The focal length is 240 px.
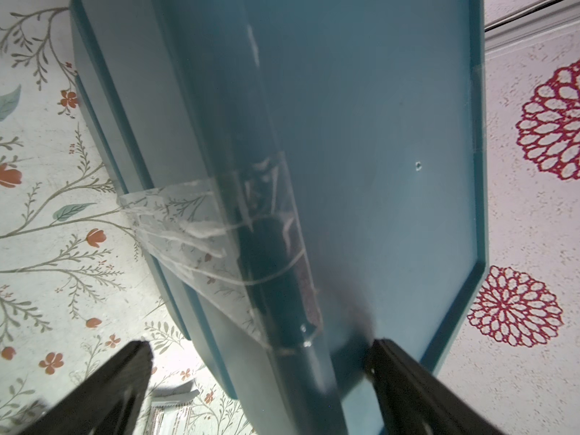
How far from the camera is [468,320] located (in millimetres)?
660

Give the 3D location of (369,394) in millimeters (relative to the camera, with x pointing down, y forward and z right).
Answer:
(69, 106, 32)

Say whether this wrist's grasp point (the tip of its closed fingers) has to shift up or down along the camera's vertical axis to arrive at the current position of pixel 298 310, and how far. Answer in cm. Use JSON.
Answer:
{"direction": "up", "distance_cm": 2.7}

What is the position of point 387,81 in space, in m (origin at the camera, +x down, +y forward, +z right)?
(-0.048, 0.095, 0.036)

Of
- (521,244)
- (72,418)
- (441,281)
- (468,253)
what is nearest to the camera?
(72,418)

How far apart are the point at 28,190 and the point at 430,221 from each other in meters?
0.282

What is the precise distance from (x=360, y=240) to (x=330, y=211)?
0.81 inches

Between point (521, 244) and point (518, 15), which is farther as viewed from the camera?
point (521, 244)

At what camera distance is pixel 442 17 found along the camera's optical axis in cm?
12.1

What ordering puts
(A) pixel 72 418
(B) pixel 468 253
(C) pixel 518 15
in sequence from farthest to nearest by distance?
(C) pixel 518 15 > (B) pixel 468 253 > (A) pixel 72 418

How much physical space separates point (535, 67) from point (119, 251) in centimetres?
73.9

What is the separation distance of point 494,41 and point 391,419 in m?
0.675

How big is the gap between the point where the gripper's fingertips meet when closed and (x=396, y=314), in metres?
0.062

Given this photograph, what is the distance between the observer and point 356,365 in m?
0.099

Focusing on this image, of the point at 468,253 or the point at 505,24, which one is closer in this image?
the point at 468,253

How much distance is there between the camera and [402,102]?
0.342ft

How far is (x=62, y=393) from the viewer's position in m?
0.193

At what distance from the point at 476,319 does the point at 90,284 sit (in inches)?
31.20

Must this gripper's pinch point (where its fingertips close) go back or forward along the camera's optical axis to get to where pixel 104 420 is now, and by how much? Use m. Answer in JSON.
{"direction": "back", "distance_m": 0.031}

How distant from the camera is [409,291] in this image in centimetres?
12.2

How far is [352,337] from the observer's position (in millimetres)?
95

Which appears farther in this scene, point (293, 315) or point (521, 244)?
point (521, 244)

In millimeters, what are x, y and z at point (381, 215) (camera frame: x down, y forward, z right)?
(-1, 101, 35)

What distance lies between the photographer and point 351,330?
95mm

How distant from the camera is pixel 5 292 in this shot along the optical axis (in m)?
0.167

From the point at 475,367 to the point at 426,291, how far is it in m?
0.734

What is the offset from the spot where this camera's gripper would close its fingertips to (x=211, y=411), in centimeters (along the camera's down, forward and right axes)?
(17.2, 19.4, -8.7)
